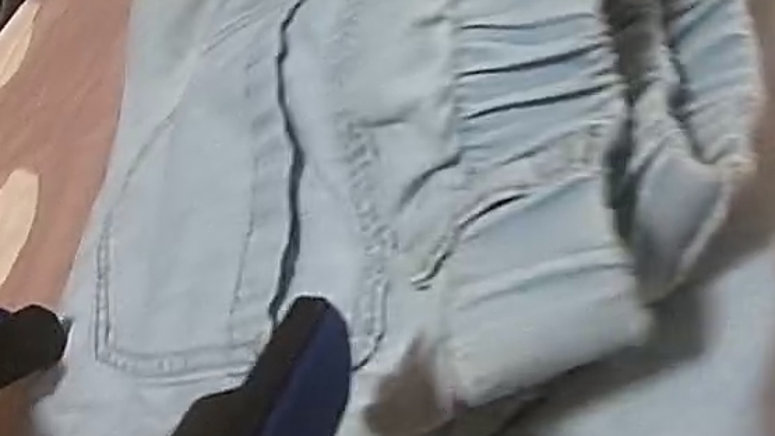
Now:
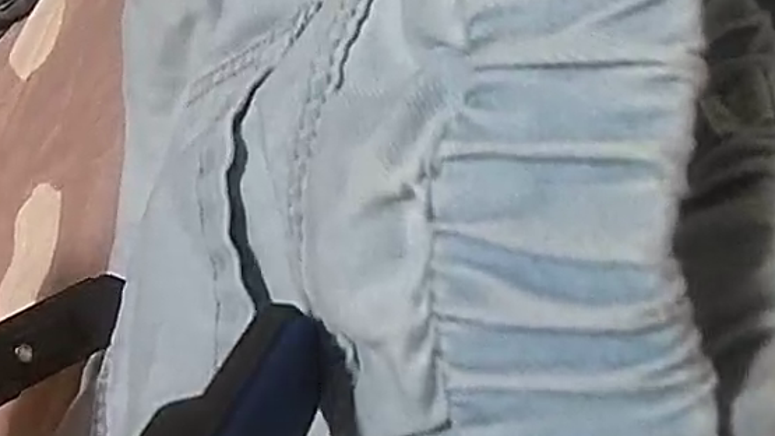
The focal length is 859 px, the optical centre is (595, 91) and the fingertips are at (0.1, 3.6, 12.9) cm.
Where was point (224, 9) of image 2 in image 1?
out of view
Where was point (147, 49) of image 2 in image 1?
[158, 23]
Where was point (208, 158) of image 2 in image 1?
[244, 69]
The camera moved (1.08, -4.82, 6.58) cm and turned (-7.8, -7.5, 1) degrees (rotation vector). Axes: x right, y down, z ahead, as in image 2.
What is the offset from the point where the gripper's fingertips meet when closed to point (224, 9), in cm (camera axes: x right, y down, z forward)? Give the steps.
Match in image 1: out of view, so can't triangulate
Depth ~ 19.1 cm
Right of the camera ~ -8.9 cm
Down from the camera ~ -2.0 cm
Offset = (right, down, depth) - fingertips = (-8.9, -2.0, 19.1) - (0.1, 3.6, 12.9) = (-9.0, -5.6, 6.2) cm
Would closing now pinch that exact spot? no
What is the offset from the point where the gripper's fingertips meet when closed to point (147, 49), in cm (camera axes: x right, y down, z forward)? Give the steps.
Match in image 1: (158, 23)
Lens distortion: large, but it has little effect on this depth
With the camera's turn undone = (158, 23) rotated by (7.8, 7.5, -1) degrees = (283, -83)
Parallax in x = 283 - 147 = 136 px
Pixels from centre = 283 - 595 = -312 px
Depth = (focal length * move right - pixels from centre * move ahead) / parallax = (859 * 1.08 - (-312) * 6.58) / 136 = (927.72 - (-2052.96)) / 136 = 2980.68 / 136 = 21.9 cm
Right of the camera ~ -12.7 cm
Down from the camera ~ -1.2 cm
Offset = (right, down, depth) - fingertips = (-12.7, -1.2, 21.9) - (0.1, 3.6, 12.9) = (-12.8, -4.8, 9.0) cm
Would closing now pinch that exact spot? no
